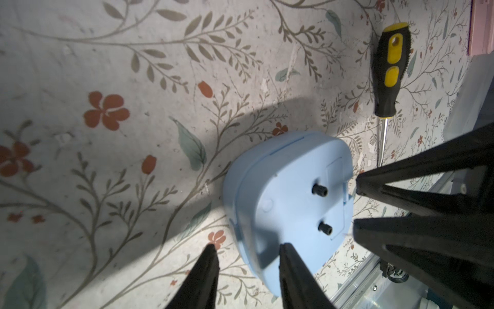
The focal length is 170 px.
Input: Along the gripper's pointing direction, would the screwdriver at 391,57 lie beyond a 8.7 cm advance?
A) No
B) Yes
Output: B)
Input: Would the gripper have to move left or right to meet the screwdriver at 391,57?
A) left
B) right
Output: B)
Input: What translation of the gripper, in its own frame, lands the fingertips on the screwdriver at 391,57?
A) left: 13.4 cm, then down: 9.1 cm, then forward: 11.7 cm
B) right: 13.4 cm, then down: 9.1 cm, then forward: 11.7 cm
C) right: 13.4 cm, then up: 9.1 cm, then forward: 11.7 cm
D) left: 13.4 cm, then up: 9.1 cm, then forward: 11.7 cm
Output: C)
